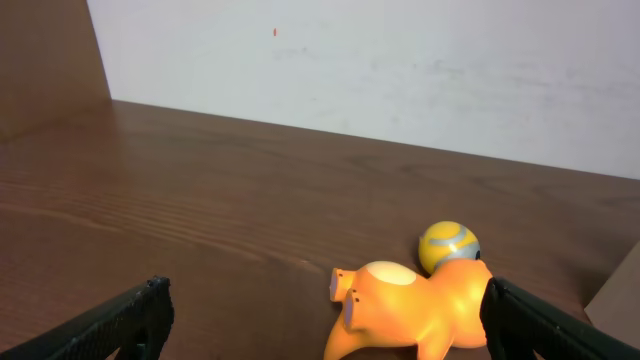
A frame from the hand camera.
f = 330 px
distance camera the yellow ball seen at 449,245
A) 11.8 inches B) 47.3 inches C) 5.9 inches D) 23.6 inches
A)
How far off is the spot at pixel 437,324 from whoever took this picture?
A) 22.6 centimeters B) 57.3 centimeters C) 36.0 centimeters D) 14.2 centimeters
A)
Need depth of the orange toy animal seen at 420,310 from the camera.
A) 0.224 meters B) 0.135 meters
A)
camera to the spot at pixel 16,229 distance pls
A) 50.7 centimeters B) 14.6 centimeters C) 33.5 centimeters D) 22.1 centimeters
C)
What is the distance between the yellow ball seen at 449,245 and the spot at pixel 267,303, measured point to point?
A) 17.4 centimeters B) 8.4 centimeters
A)
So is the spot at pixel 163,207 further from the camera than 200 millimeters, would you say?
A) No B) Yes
B)
